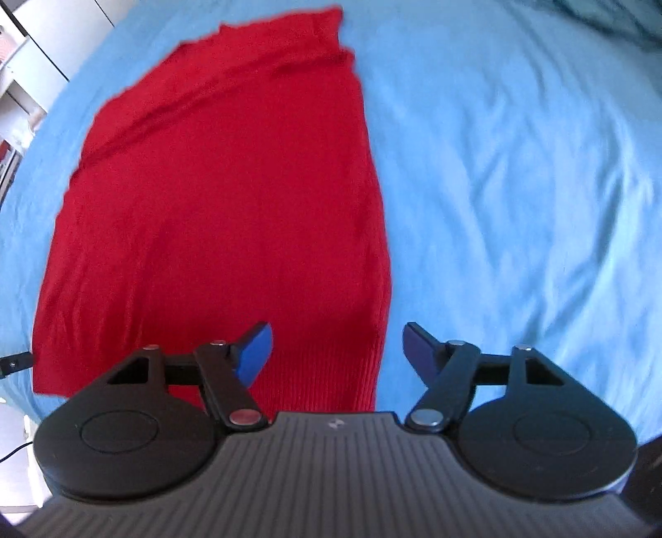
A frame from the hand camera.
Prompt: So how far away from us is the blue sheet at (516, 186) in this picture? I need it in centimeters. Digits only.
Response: 21.0

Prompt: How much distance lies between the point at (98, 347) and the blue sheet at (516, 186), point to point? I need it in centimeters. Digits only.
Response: 40.0

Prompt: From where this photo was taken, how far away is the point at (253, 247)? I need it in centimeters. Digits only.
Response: 23.3

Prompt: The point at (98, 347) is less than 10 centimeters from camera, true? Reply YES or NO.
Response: NO

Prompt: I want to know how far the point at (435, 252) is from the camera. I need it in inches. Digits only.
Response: 8.1

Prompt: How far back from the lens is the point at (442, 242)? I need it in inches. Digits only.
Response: 8.2

